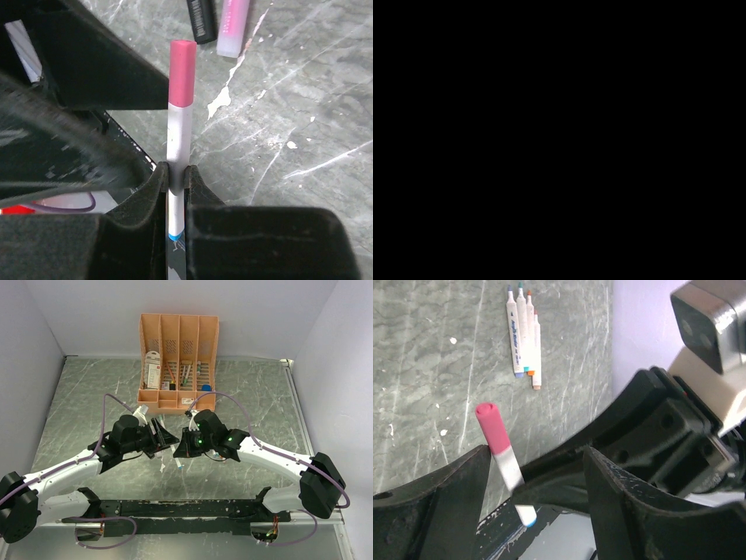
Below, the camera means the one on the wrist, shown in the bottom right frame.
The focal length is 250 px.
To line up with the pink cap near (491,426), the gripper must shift left.
